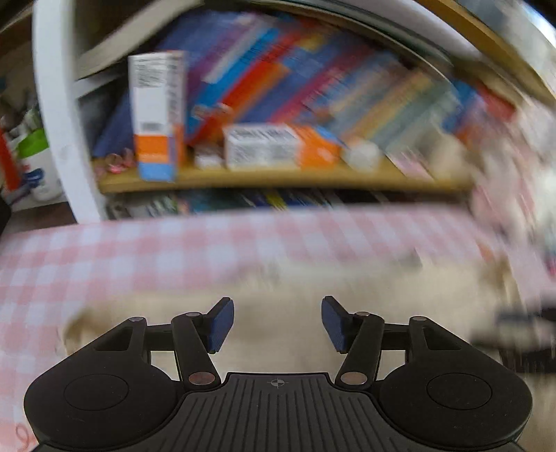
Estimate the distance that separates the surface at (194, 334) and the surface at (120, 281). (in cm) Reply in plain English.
Close to 15.9 cm.

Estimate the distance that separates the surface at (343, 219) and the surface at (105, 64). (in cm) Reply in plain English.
Close to 33.5 cm.

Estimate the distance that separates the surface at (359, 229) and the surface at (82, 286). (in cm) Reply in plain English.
Close to 29.8 cm.

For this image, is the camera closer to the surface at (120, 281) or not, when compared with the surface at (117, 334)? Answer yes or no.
no

